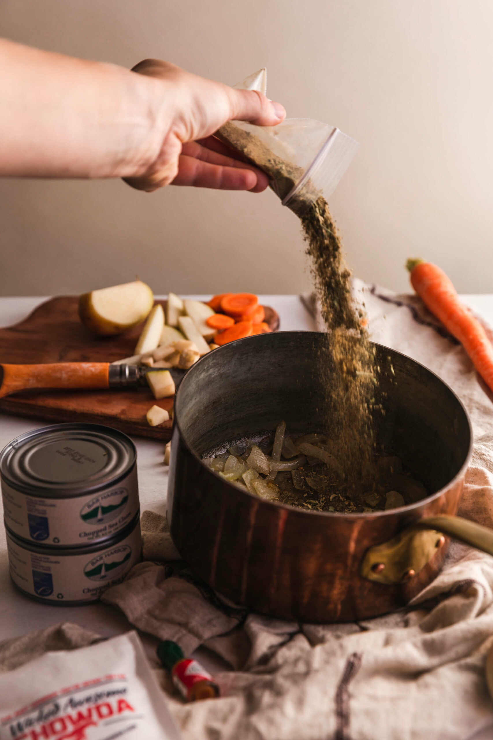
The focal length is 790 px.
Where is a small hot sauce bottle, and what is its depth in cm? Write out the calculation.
Pixel: (186, 673)
Edges: (159, 643), (210, 698)
Size in pixels = √((210 − 159)² + (698 − 643)²) = 75 px
Real size ≈ 4.1 cm
Distance from the camera = focal length × real size / size in pixels = 790 × 4.1 / 75 = 43.2 cm
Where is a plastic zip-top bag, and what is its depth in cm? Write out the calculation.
Pixel: (291, 152)
Edges: (235, 120), (338, 181)
Size in pixels = √((338 − 235)² + (181 − 120)²) = 120 px
Real size ≈ 9.0 cm
Distance from the camera = focal length × real size / size in pixels = 790 × 9.0 / 120 = 59.2 cm
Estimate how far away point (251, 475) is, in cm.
58.0
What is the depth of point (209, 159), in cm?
67.1
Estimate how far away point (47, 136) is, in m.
0.453
